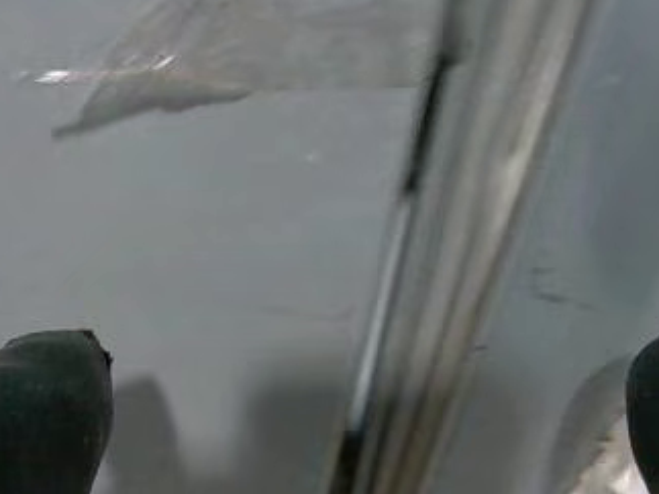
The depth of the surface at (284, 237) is 13 centimetres.
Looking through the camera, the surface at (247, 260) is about 13 centimetres away.
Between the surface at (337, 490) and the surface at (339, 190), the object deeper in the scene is the surface at (337, 490).
